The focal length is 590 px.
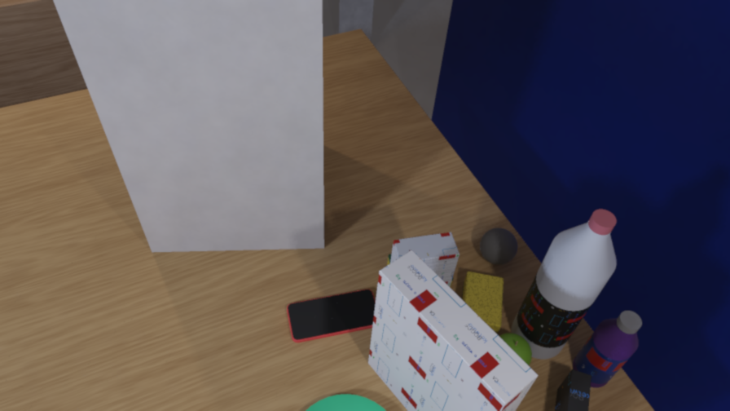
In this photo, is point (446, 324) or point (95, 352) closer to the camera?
point (446, 324)

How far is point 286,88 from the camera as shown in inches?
31.15

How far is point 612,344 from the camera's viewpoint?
84.1 centimetres

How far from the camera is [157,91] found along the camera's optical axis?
0.782 m

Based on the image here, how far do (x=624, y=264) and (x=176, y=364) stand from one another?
3.116 feet

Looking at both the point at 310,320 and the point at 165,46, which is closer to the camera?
the point at 165,46

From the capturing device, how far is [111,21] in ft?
2.293

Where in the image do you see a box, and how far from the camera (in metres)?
(440,346), 0.693 metres

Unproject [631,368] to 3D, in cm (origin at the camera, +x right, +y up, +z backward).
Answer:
(62.4, -38.0, -137.2)

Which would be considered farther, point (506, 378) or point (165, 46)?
point (165, 46)

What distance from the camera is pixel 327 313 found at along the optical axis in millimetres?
981

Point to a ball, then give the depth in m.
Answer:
[499, 246], 1.025 m

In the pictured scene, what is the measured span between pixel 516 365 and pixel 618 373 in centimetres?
38.3

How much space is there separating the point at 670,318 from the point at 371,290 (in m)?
0.652

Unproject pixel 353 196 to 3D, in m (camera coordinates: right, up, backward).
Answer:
(-0.023, 0.019, -1.161)

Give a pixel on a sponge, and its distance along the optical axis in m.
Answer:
[485,298], 0.981 m

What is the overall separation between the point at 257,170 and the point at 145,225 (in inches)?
9.41

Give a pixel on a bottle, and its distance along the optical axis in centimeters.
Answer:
(609,348), 84.5 centimeters

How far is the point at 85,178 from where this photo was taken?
1.157 meters

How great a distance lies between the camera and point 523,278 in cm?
105.5

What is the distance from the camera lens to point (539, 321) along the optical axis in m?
0.885
